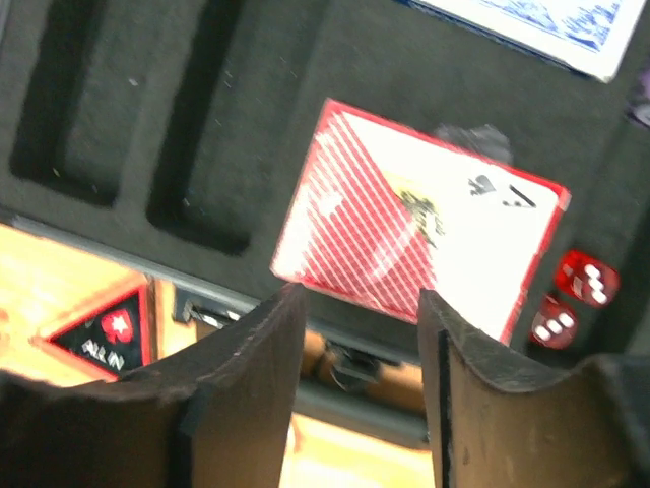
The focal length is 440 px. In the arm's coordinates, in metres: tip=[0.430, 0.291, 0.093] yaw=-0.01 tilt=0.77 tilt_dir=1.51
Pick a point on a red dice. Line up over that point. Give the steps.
Red dice: at (586, 279)
Spot straight below the gripper: (360, 287)
Gap right in the image ~ 0.090 m
Gap up in the image ~ -0.001 m
Image right, in the arm's axes = (cos(yaw), sin(yaw)) = (cos(-0.01), sin(-0.01)) = (1.000, -0.010)
Image up, in the arm's axes = (-sin(yaw), cos(yaw)) = (0.010, 1.000)
Move = gap right * image right + gap up * image up = 0.090 * (1.000, -0.010) + (-0.001) * (0.010, 1.000) = (0.090, -0.002) m
Target = tip + move = (0.430, 0.291) + (0.090, -0.002) = (0.520, 0.289) m
Length of the move = sqrt(0.090**2 + (-0.002)**2) = 0.090 m
Already lined up (within 0.02 m)? 0.090 >= 0.02, so no
